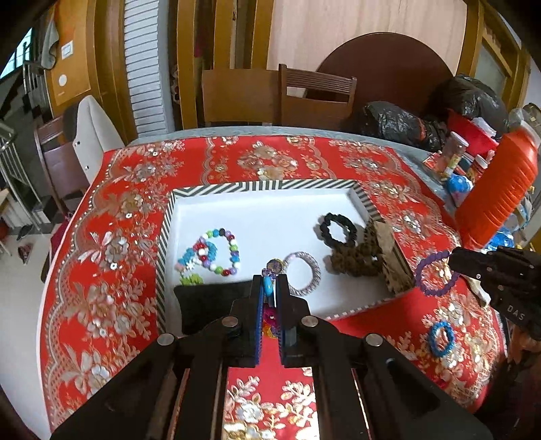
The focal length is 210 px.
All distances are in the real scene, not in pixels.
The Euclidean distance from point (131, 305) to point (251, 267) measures 176 millimetres.
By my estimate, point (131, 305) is 216 millimetres from the camera.
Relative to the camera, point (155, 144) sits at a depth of 443 millimetres.
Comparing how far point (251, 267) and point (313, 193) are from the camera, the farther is point (313, 193).
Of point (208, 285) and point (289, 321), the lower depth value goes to point (289, 321).
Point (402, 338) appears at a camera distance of 217 millimetres.
